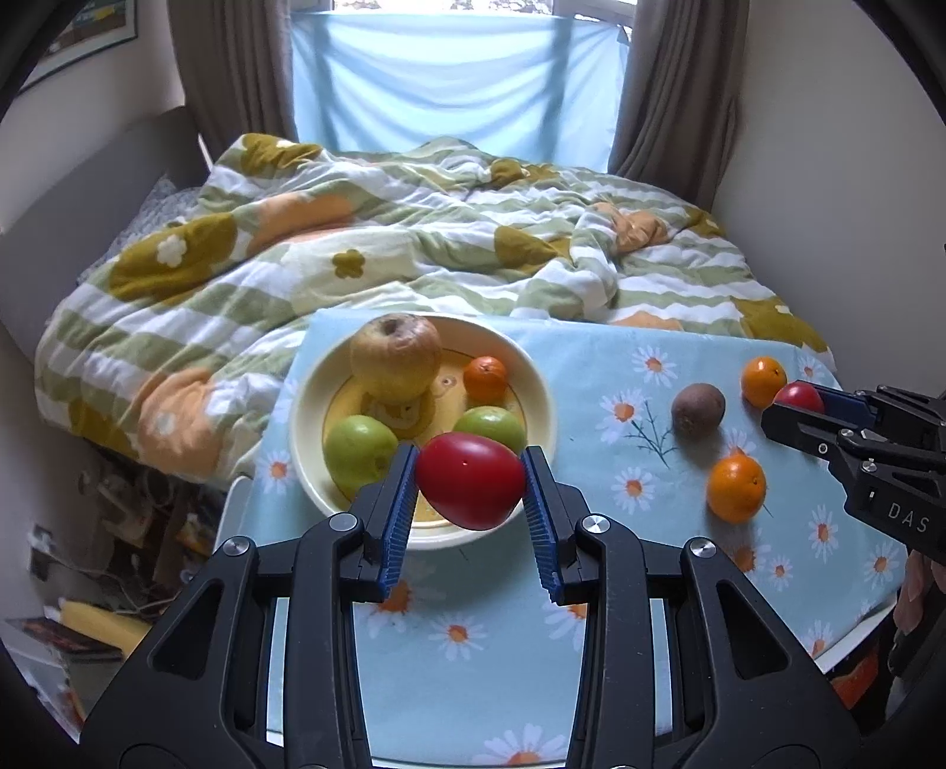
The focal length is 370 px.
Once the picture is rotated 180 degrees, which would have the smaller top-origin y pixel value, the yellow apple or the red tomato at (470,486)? The red tomato
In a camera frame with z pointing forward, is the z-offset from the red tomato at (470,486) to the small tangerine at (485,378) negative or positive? Positive
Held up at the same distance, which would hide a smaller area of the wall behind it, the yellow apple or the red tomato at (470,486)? The red tomato
